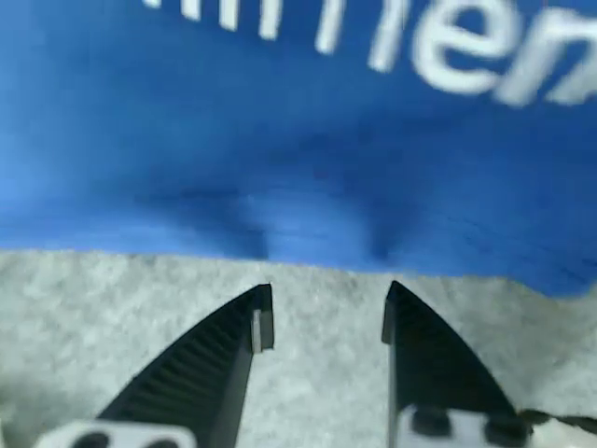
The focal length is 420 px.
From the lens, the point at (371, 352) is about 159 millimeters away.
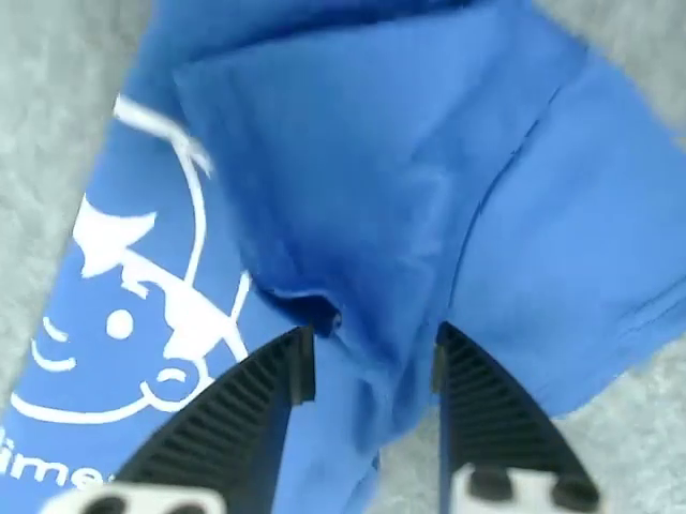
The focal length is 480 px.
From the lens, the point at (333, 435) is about 198 millimeters away.
